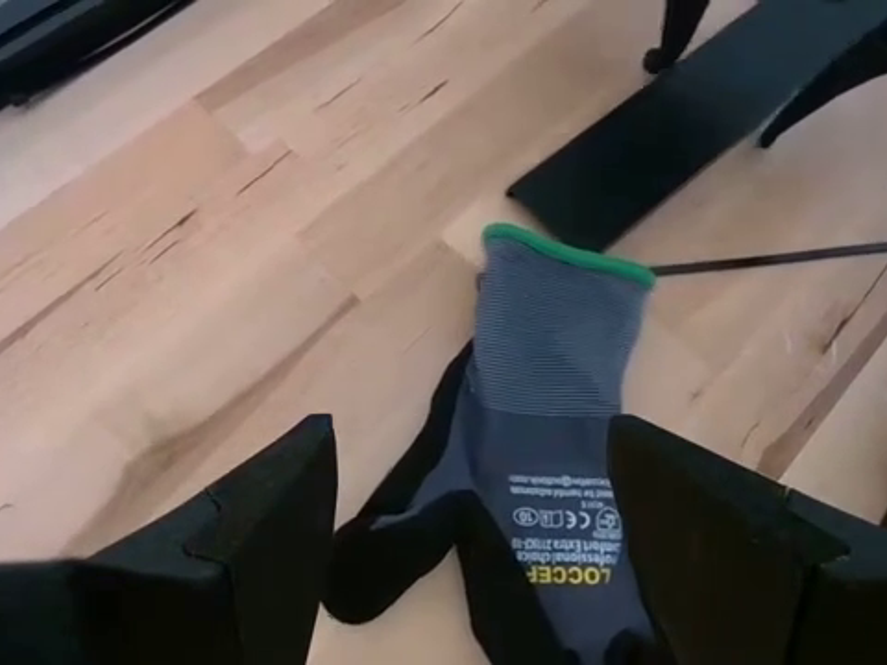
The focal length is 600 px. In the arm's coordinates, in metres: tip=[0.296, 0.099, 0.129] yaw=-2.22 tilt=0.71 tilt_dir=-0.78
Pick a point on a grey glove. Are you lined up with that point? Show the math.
Grey glove: at (542, 433)
Where the gripper would land if it went straight down: (419, 501)
Gap right in the picture ~ 0.049 m
Gap up in the picture ~ 0.027 m
Picture right, in the arm's axes = (cos(yaw), sin(yaw)) = (cos(-2.22), sin(-2.22)) = (-0.605, -0.797)
Picture up, in the arm's axes = (-sin(yaw), cos(yaw)) = (0.797, -0.605)
Move = gap right * picture right + gap up * picture up = 0.049 * (-0.605, -0.797) + 0.027 * (0.797, -0.605) = (-0.008, -0.055) m
New position = tip + move = (0.296, 0.099) + (-0.008, -0.055) = (0.288, 0.044) m
Distance to move = sqrt((-0.008)**2 + (-0.055)**2) = 0.056 m
Lined up (within 0.02 m)? 0.056 >= 0.02, so no
